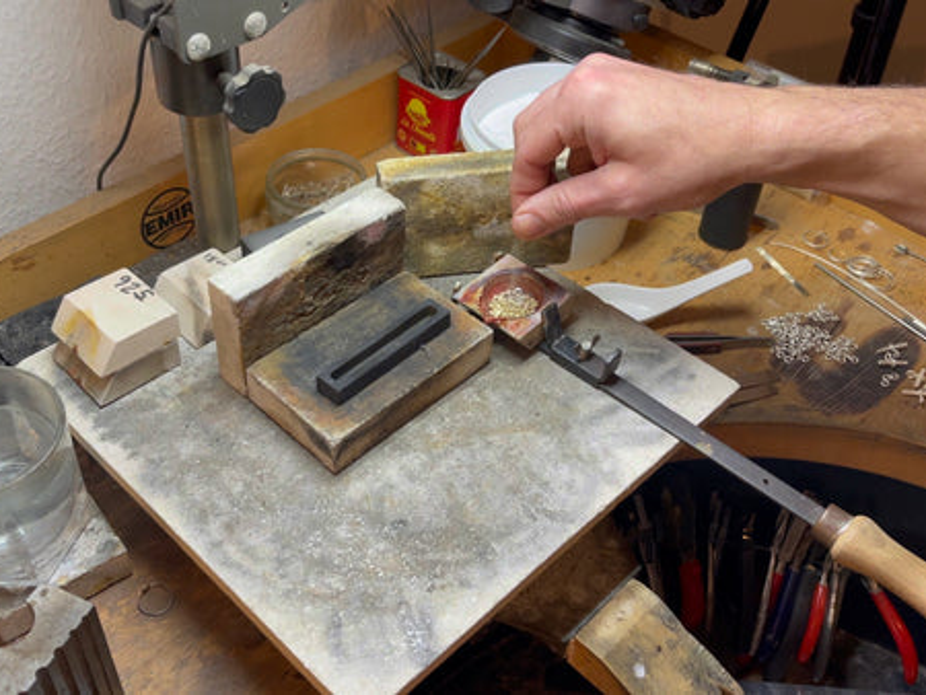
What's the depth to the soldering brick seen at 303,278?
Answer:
614 mm.
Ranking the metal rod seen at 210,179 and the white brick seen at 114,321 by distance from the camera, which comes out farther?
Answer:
The metal rod.
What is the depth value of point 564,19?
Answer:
788 mm.
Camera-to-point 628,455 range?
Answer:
620 mm.
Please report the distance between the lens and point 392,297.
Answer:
654 mm.
